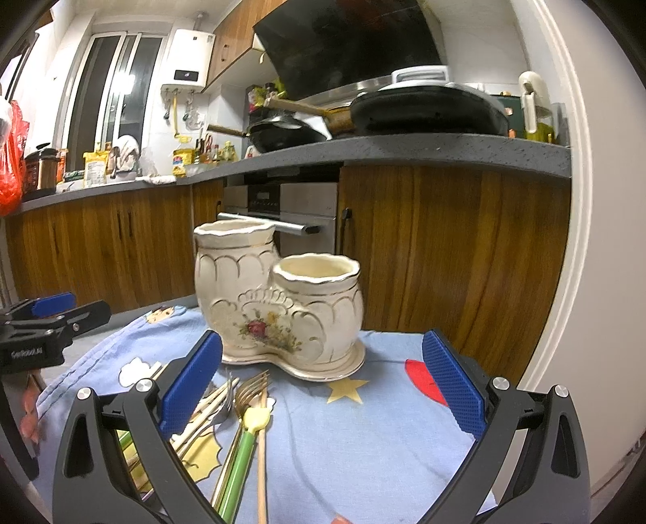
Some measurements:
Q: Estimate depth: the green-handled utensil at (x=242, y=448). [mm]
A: 146 millimeters
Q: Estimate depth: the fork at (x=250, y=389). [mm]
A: 212 millimeters
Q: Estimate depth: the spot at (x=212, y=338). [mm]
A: 101 millimeters
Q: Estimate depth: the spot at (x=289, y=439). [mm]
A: 166 millimeters
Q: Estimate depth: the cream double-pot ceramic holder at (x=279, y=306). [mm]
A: 212 millimeters
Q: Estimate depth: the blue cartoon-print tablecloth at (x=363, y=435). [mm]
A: 170 millimeters
